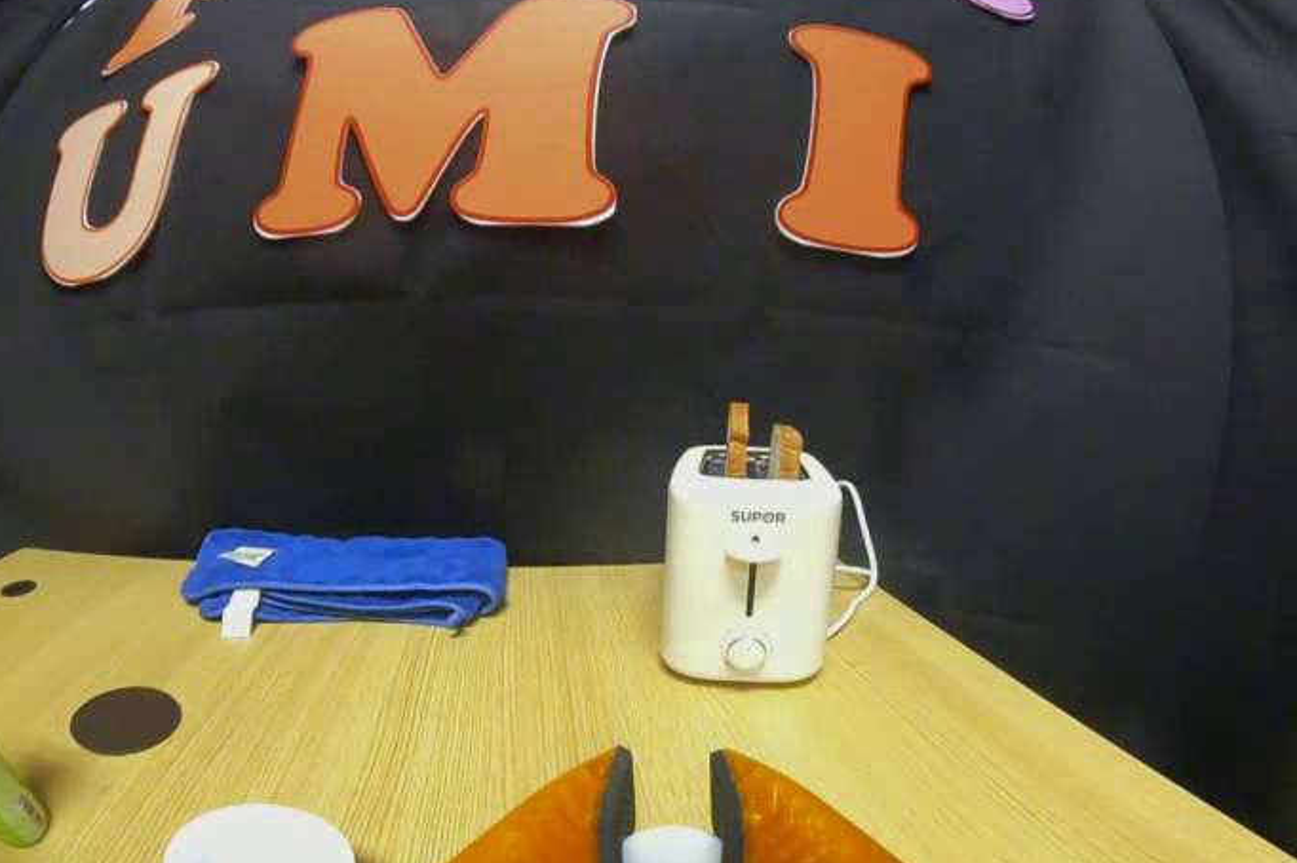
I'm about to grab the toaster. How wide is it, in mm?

Roughly 123 millimetres.

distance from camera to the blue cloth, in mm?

Roughly 567 millimetres.

